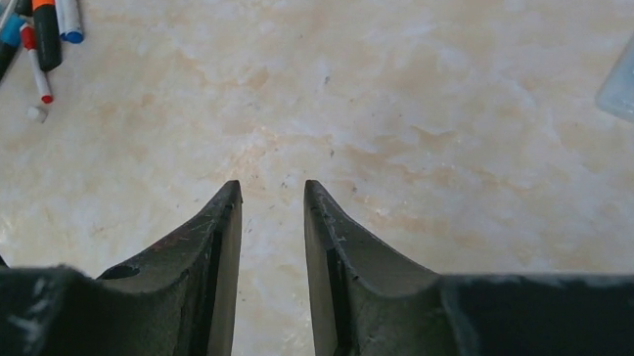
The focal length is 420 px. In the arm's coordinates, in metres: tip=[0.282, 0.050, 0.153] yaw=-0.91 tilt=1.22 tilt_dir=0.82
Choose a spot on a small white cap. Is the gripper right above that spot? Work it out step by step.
Small white cap: pixel (35, 112)
Going straight down, the gripper lands at: (363, 229)
Gap right in the image ≈ -0.326 m
Gap up in the image ≈ 0.126 m
Image right, in the arm's axes = (cos(yaw), sin(yaw)) = (cos(-0.91), sin(-0.91)) = (0.614, -0.790)
Image up, in the arm's axes = (-sin(yaw), cos(yaw)) = (0.790, 0.614)
Move = gap right × image right + gap up × image up = -0.326 × (0.614, -0.790) + 0.126 × (0.790, 0.614) = (-0.101, 0.335) m
Goal = tip + move = (0.282, 0.050) + (-0.101, 0.335) = (0.181, 0.385) m
Length of the move = √((-0.101)² + 0.335²) = 0.350 m
Lined up (within 0.02 m)? 0.350 ≥ 0.02, so no
